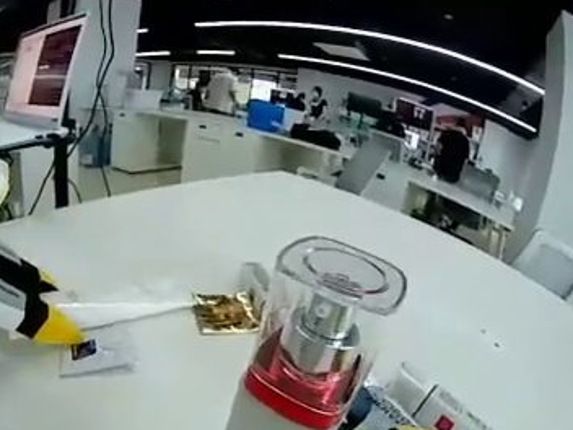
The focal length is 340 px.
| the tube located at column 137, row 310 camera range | 31 cm |
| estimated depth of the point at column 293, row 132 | 268 cm |
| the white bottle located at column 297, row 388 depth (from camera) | 10 cm |
